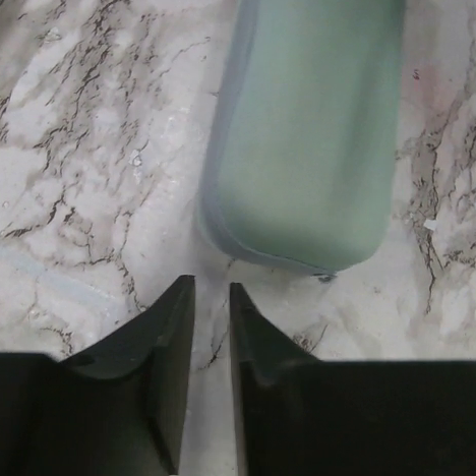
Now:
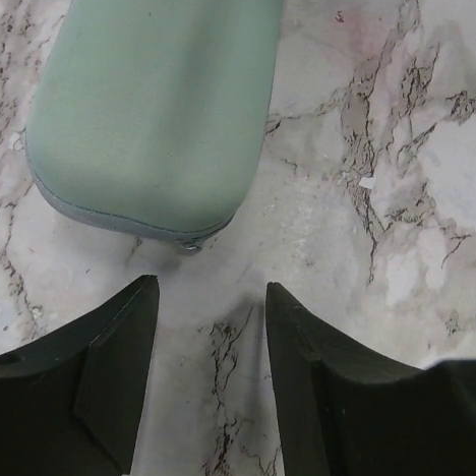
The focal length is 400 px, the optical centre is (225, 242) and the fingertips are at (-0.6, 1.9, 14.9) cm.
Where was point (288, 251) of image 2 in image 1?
[360, 278]
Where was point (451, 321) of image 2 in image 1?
out of view
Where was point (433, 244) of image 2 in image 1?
out of view
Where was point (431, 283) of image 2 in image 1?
out of view
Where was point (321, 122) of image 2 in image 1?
[395, 167]
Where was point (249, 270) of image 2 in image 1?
[326, 291]
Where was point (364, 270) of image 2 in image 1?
[423, 301]
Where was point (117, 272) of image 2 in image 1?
[215, 282]
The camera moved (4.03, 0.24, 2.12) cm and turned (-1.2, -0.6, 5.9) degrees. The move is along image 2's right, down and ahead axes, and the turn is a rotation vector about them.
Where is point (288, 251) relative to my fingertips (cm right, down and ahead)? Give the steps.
In image 1: (360, 278)
Lens distortion: small
Corrected for the turn = (360, 278) rotated by (1.2, 0.6, -5.9) degrees = (367, 255)
Disparity in x = 367 - 288 = 79 px
Pixels from centre = 367 - 225 = 142 px
Depth = (focal length * move right - pixels from centre * move ahead) / disparity = (400 * 4.03 - 142 * 2.12) / 79 = (1612 - 301.04) / 79 = 1310.96 / 79 = 16.6 cm
Right of the camera = (x - centre x) * depth / focal length = (288 - 225) * 16.6 / 400 = 2.6 cm
Down from the camera = (y - centre y) * depth / focal length = (251 - 242) * 16.6 / 400 = 0.4 cm
Offset = (right, down, depth) - fingertips = (2.6, 0.4, 16.6) - (-0.6, 1.9, 14.9) = (3.2, -1.5, 1.7) cm
Between the fingers? no
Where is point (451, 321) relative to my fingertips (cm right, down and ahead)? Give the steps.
In image 1: out of view, so can't triangulate
Depth by eye: about 17.1 cm
Right of the camera = (x - centre x) * depth / focal length = (451 - 225) * 17.1 / 400 = 9.7 cm
Down from the camera = (y - centre y) * depth / focal length = (321 - 242) * 17.1 / 400 = 3.4 cm
Offset = (right, down, depth) - fingertips = (9.7, 3.4, 17.1) - (-0.6, 1.9, 14.9) = (10.3, 1.5, 2.2) cm
Between the fingers? no
